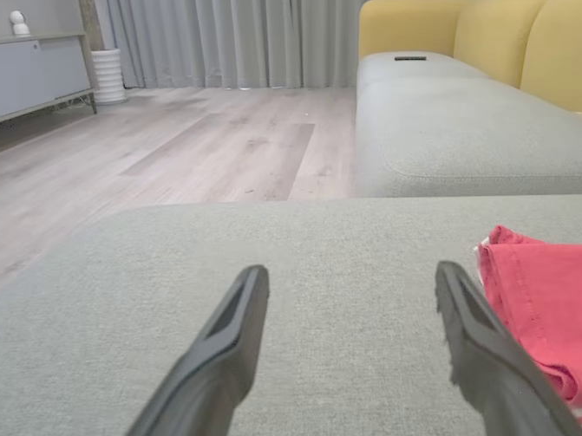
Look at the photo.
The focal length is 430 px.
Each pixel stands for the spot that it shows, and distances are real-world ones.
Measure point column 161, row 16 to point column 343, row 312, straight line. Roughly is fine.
4051 millimeters.

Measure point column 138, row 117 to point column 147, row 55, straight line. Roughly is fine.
1344 millimeters.

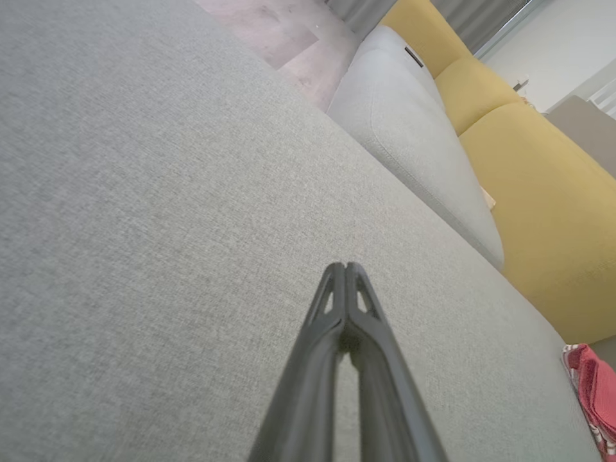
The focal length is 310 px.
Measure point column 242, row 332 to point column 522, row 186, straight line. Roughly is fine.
1124 millimeters.

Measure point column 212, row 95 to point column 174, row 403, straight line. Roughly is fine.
229 millimeters.

